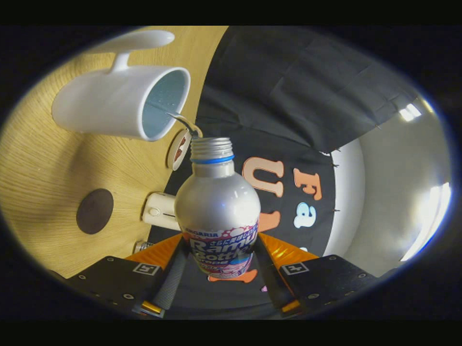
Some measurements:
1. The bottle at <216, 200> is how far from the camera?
0.095 m
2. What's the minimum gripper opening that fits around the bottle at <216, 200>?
0.059 m
